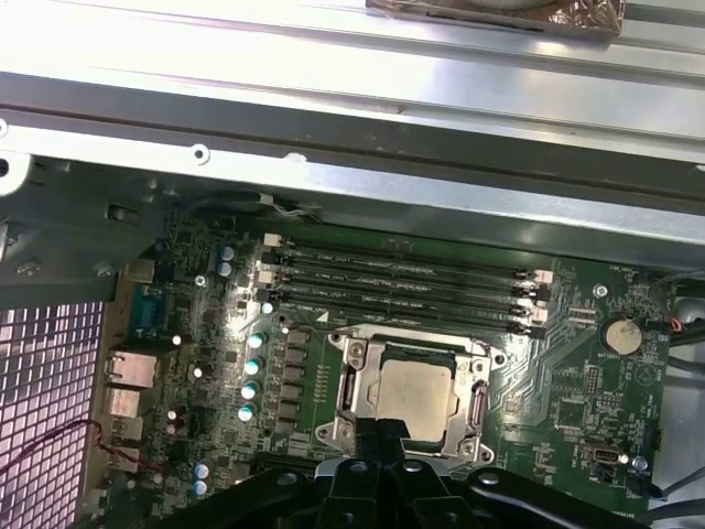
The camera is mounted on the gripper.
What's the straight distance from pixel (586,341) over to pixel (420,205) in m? approx. 0.200 m
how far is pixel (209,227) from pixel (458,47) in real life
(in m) approx. 0.196 m
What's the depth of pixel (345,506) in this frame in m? approx. 0.092 m
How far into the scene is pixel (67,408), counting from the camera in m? approx. 0.204 m
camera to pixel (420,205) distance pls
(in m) approx. 0.106 m
